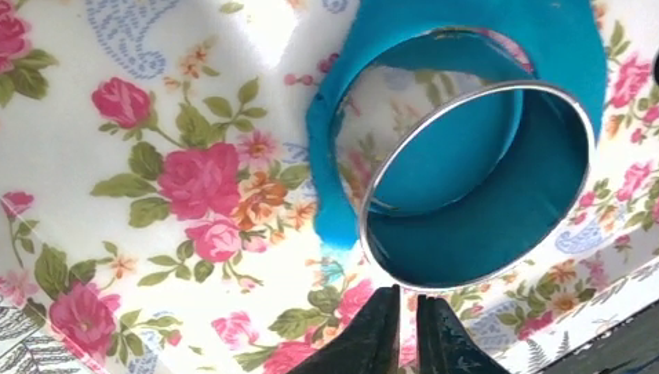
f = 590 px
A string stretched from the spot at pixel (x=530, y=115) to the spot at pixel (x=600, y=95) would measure 3.8cm.
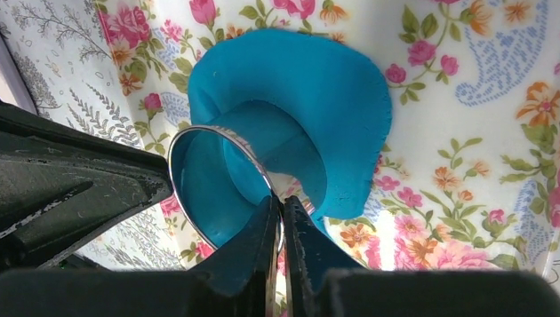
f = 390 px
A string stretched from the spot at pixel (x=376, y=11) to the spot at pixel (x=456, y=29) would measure 2.7cm.
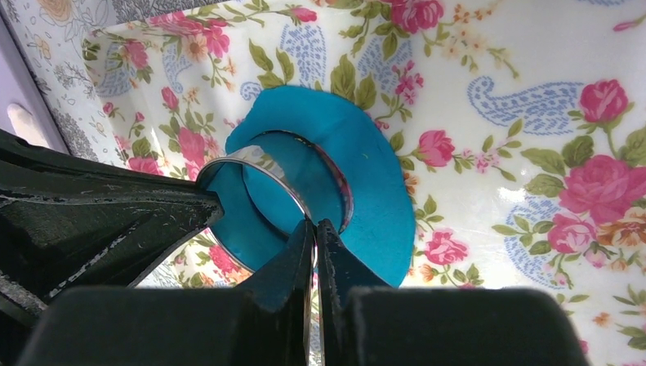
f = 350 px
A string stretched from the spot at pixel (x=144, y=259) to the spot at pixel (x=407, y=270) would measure 12.5cm.
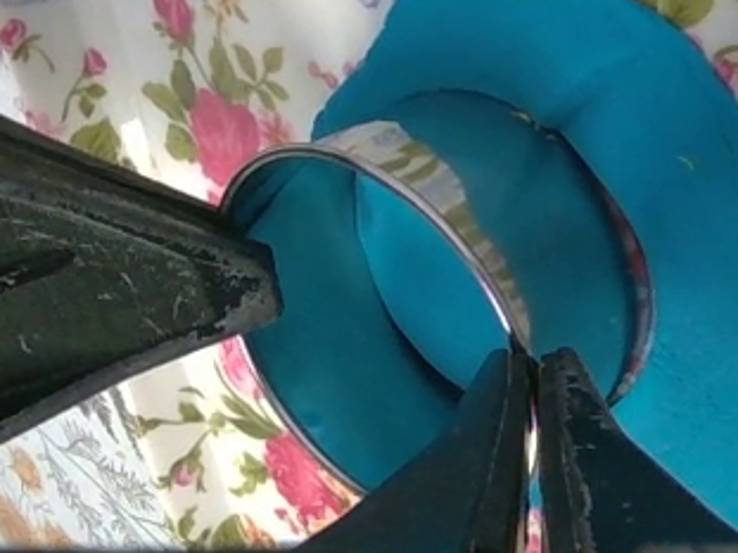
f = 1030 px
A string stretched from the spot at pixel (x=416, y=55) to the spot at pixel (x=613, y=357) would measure 6.3cm.
